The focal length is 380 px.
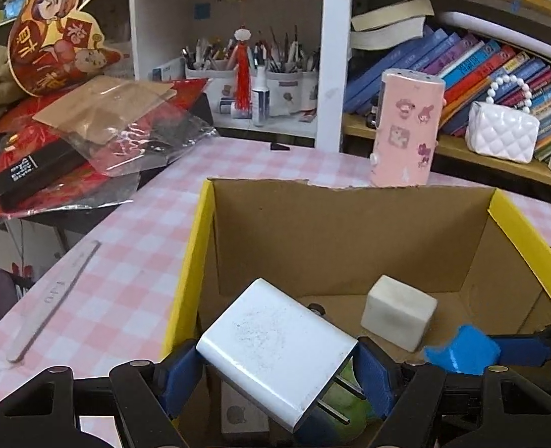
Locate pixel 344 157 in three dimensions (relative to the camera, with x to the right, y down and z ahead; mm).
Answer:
(115, -112, 621)

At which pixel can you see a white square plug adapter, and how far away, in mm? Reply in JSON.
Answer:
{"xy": [273, 350], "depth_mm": 135}

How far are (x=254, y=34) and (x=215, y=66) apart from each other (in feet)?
0.51

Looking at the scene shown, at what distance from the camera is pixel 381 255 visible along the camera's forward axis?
31.8 centimetres

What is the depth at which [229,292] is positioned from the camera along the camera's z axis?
0.33m

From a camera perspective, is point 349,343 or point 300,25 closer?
point 349,343

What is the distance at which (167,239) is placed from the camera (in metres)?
0.42

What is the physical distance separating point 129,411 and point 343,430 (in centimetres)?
16.6

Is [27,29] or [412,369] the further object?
[27,29]

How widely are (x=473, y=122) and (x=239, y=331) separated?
0.59 m

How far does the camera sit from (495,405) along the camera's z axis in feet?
0.22

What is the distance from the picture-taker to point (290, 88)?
29.67 inches

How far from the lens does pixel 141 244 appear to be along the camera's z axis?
41.0 cm

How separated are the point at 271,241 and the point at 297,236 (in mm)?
22

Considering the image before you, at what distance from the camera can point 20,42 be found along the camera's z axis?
24.82 inches

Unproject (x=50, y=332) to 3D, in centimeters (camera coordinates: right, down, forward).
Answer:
(-21.2, 9.7, 29.6)

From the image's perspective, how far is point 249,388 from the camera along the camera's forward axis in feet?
0.42

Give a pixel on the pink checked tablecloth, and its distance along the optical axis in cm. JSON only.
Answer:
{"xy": [117, 269], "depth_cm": 37.2}
